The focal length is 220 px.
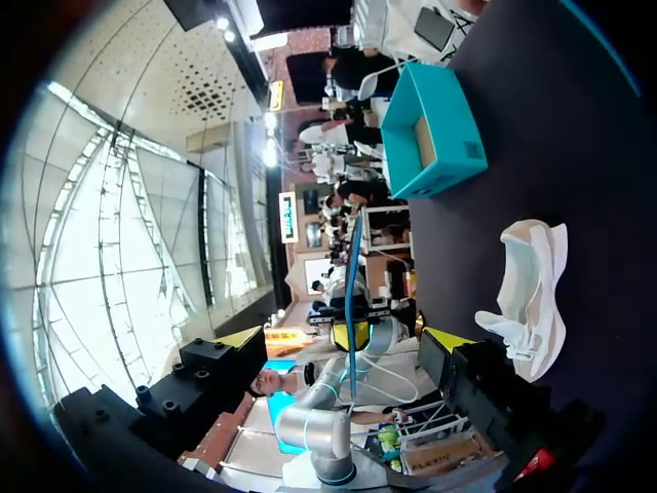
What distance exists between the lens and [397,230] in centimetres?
283.4

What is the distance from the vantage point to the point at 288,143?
6.046 m

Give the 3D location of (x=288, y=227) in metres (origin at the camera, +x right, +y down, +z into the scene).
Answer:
(-1.895, -0.876, 7.314)

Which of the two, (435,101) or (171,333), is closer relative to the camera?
(435,101)

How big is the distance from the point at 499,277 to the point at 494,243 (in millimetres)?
78

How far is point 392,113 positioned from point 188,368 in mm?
790

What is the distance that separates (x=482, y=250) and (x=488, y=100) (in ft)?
1.180

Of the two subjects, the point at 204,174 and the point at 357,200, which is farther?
the point at 204,174

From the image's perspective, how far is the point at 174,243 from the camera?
12.923ft

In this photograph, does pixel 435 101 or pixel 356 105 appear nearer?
pixel 435 101

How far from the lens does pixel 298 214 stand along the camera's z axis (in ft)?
23.959

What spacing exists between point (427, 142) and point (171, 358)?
5243mm

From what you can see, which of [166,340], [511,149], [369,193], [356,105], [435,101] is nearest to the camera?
[511,149]

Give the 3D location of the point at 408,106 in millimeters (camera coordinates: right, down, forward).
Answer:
(210, -476, 564)

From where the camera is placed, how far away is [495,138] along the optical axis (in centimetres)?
32.6

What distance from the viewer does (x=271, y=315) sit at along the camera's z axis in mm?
6912

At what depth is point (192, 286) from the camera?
14.372ft

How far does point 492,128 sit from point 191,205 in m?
6.174

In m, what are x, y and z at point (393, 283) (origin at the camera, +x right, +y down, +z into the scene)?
(0.620, 0.387, 2.613)

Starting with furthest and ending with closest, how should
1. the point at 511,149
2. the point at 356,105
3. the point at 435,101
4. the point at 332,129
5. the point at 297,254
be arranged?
the point at 297,254, the point at 356,105, the point at 332,129, the point at 435,101, the point at 511,149

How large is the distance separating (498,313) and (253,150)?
719.0 cm

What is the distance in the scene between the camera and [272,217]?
7.164 m

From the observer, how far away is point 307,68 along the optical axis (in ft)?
13.654
